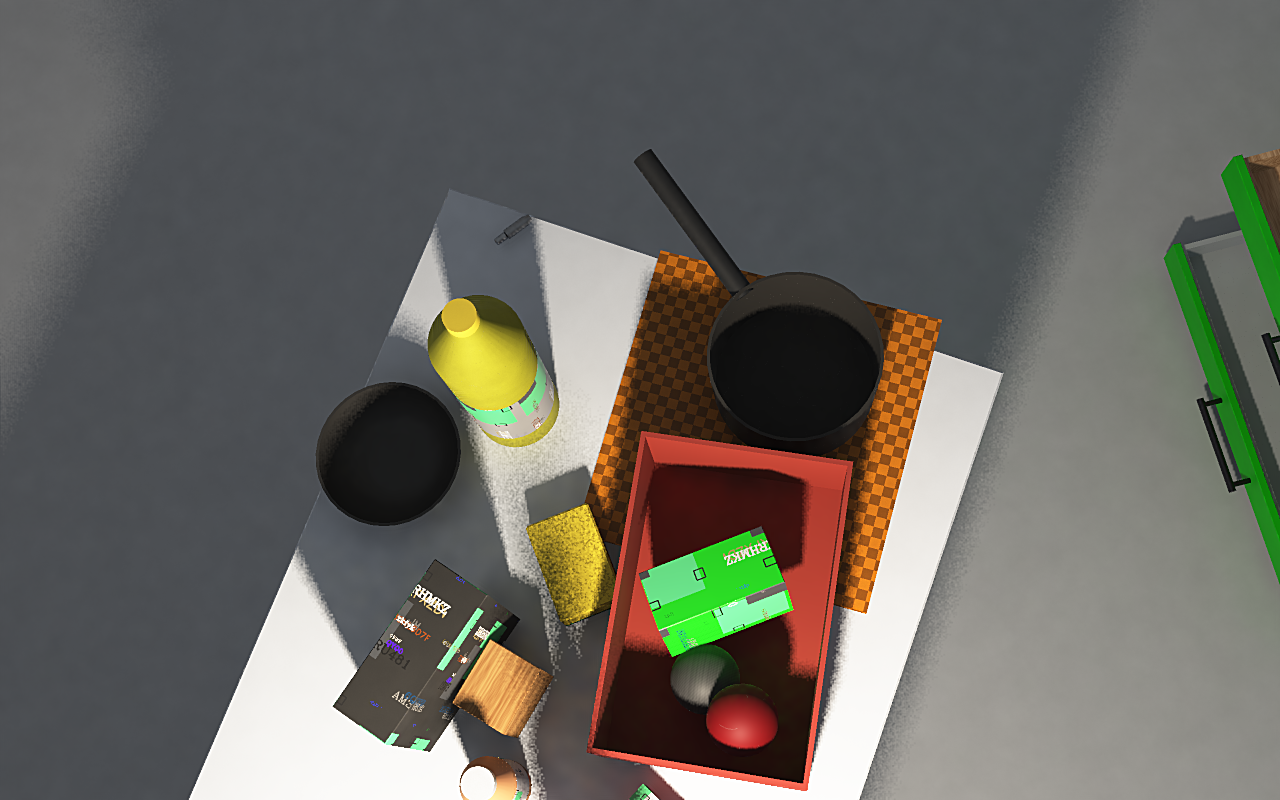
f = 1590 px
* **the pot near (x=782, y=345) depth (from camera):** 5.3 ft
* **nearest to cam (the bowl near (x=388, y=454)|the spot at pixel (x=1275, y=217)):** the bowl near (x=388, y=454)
* **the sponge near (x=574, y=563) or the spot at pixel (x=112, y=625) nearer camera:** the sponge near (x=574, y=563)
* **depth to the bottle near (x=495, y=780):** 4.6 ft
